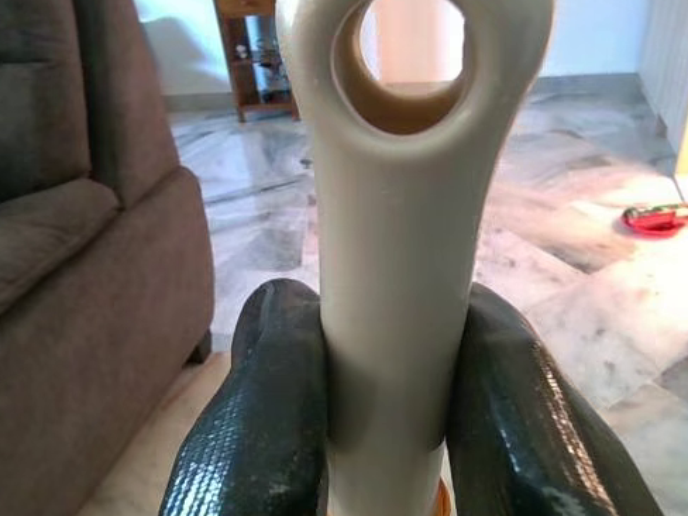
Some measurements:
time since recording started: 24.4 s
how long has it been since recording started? 24.4 seconds
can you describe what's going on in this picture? a gripper with two dark, shiny fingers is holding a smooth cream handle with a hole near its end. behind it is a room with a marble-look floor, a brown sofa on the left and a wooden cabinet at the back. there's also something red lying on the floor over on the right.
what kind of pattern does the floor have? it has a marbled look with grey streaks and patches on pale tiles.
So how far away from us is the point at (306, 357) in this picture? ~7.7 cm
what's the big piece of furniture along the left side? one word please sofa
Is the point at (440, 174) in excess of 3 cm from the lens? yes
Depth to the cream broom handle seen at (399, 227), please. ~6.6 cm
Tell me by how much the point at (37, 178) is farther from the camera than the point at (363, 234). ~79.5 cm
